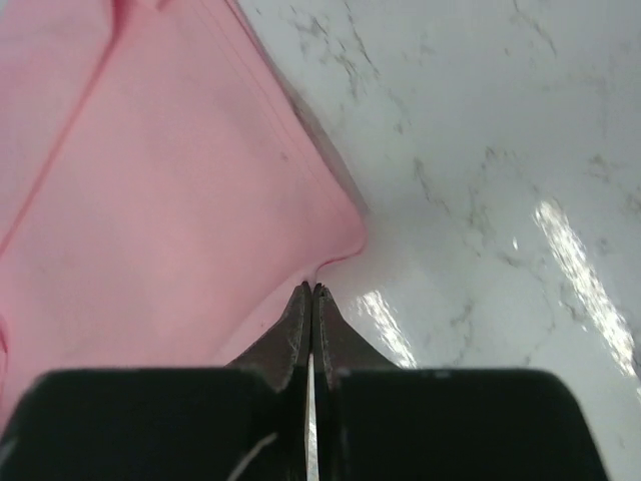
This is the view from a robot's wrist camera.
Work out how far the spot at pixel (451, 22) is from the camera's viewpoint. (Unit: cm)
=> 17 cm
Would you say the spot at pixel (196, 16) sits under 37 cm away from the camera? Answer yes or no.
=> yes
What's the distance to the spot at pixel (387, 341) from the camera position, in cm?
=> 20 cm
